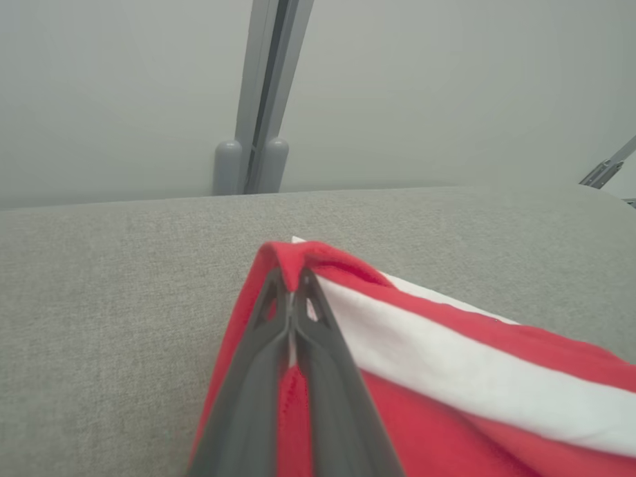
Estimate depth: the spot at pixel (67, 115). 33.3cm
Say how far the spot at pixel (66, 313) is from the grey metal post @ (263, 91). 36.1cm
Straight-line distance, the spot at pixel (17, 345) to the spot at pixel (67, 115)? 30.1cm
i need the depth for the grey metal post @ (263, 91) 42.7cm
